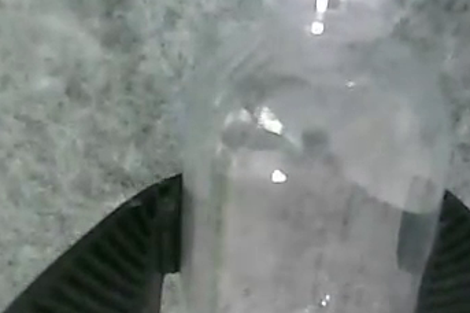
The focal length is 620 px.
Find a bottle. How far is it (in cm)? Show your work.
Pixel: (317, 140)
Opposite edges: (185, 169), (444, 180)
Size in the image = sqrt((444 - 185)^2 + (180 - 169)^2) = 259 px
Real size ≈ 5.5 cm
Distance from the camera = focal length * real size / size in the image = 620 * 5.5 / 259 = 13.2 cm
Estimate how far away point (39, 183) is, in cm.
13.4
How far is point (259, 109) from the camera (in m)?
0.122
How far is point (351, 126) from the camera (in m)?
0.122
